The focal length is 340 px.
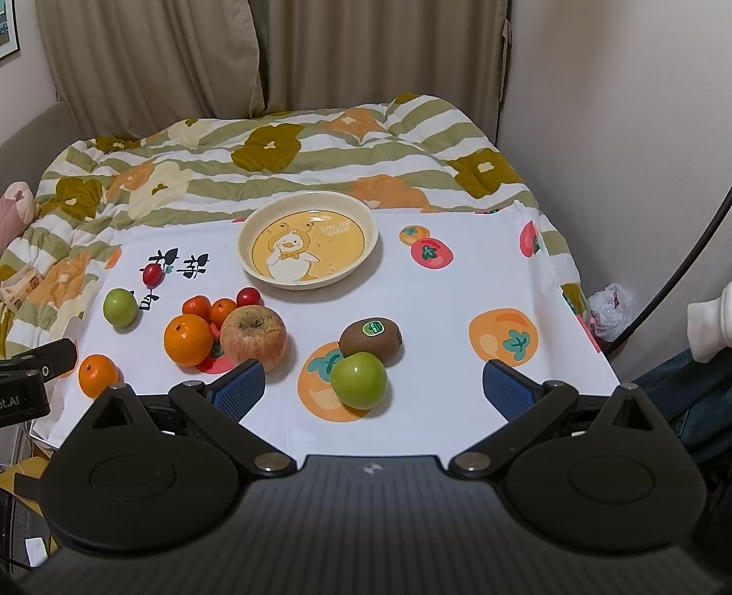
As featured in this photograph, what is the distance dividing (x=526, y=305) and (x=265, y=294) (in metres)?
0.339

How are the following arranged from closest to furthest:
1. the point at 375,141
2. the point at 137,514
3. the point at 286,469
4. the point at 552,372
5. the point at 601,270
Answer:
the point at 137,514 → the point at 286,469 → the point at 552,372 → the point at 601,270 → the point at 375,141

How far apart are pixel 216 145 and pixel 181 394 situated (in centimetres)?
132.1

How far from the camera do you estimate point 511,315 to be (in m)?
0.402

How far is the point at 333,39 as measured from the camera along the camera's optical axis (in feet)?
3.754

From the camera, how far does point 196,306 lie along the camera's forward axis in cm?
37.8

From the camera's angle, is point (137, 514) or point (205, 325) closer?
point (137, 514)

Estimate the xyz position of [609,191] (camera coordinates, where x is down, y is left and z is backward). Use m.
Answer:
(-0.250, -0.666, -0.758)

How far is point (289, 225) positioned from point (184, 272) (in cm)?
17.8

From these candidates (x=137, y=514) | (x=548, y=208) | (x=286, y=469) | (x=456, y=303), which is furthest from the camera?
(x=548, y=208)

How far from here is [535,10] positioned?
2.773 feet

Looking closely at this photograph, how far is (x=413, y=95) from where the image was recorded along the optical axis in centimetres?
117.1

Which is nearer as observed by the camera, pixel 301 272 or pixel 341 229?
pixel 301 272

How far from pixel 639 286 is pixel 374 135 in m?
0.960

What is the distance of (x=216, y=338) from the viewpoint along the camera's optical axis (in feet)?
1.256

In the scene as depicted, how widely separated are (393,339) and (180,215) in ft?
2.652

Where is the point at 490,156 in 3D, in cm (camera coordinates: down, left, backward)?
(-38.7, -37.4, -96.8)

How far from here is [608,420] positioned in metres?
0.062

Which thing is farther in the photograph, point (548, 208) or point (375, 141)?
point (548, 208)

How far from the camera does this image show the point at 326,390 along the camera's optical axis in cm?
34.0

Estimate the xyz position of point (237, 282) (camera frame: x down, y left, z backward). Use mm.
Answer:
(2, 183, -444)

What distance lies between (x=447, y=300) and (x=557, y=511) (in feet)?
1.273

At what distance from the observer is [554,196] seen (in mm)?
1057
